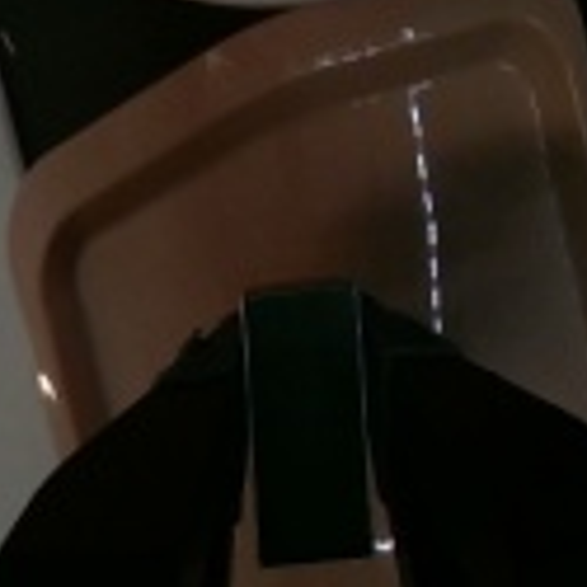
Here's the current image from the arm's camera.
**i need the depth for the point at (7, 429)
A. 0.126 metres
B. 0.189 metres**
B.

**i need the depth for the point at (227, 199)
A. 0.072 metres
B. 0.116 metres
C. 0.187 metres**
C.

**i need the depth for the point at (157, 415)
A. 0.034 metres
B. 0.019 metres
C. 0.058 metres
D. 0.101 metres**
D.

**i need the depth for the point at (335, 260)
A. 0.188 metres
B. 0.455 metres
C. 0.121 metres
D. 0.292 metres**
A.

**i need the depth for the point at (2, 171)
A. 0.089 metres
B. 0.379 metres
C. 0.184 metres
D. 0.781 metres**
C.

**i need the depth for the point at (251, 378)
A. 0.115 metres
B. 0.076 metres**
A.

